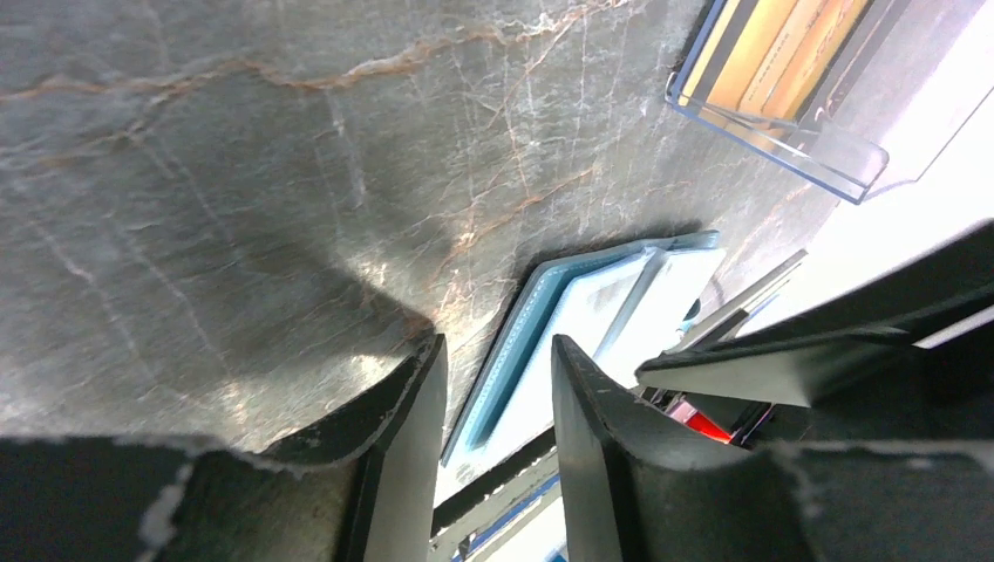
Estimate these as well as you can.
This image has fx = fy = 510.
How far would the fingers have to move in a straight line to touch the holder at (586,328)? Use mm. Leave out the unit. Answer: 74
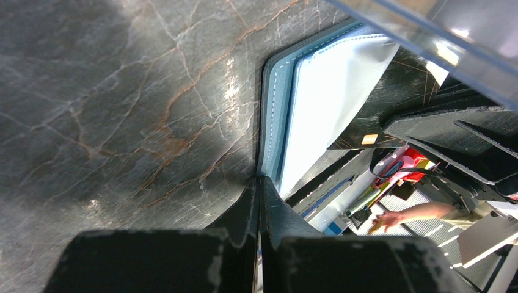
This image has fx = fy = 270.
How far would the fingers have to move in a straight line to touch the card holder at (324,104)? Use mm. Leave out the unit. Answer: 55
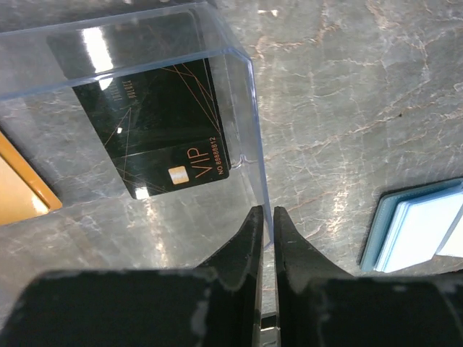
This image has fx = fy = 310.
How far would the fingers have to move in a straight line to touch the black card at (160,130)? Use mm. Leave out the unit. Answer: 64
